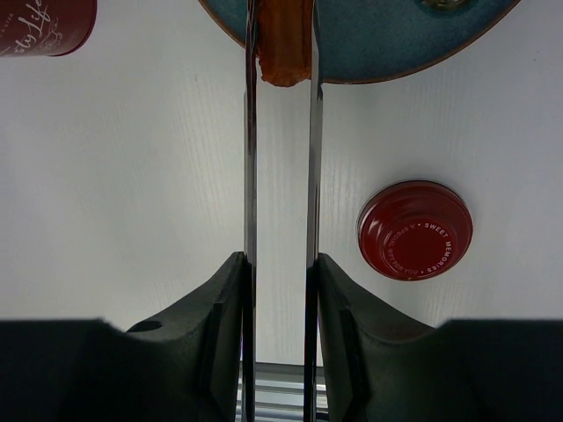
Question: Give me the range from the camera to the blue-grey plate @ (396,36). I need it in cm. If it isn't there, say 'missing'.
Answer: Approximately 19.9 centimeters.

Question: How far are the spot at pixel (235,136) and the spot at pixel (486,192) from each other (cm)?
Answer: Approximately 19.1 centimeters.

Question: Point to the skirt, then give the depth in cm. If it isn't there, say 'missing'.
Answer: missing

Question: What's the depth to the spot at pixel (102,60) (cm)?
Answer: Approximately 24.6 centimeters.

